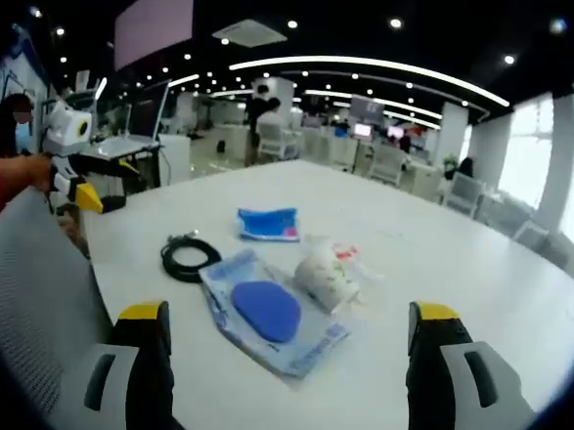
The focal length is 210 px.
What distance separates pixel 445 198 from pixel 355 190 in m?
2.060

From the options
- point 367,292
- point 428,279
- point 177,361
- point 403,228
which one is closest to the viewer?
point 177,361

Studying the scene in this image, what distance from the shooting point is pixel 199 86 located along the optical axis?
4.527m

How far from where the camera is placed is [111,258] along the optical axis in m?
0.284

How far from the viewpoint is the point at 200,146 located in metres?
4.742

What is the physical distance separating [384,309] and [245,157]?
13.123 ft

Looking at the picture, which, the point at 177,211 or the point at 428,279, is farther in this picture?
the point at 177,211

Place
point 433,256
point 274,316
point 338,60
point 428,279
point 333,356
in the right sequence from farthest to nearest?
1. point 338,60
2. point 433,256
3. point 428,279
4. point 274,316
5. point 333,356

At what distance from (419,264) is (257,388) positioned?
0.419 metres

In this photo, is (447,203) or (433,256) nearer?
(433,256)

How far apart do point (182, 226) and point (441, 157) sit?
5.788 meters

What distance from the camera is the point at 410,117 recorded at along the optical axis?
185.95 inches

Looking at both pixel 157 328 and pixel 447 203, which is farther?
pixel 447 203

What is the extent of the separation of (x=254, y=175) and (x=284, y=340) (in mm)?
726

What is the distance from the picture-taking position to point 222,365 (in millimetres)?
180

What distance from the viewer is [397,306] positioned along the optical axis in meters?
0.286

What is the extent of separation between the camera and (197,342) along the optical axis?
0.653ft

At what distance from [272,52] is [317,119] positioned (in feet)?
7.594

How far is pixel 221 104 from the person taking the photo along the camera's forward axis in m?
4.812

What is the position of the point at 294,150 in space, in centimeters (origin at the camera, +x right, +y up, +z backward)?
(12.6, 103.1, -323.5)

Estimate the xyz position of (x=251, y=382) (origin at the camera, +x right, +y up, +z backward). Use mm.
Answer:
(-38, -180, -166)

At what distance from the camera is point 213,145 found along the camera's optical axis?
479.3cm

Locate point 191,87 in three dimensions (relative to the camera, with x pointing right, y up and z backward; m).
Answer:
(-2.625, 3.496, -4.466)
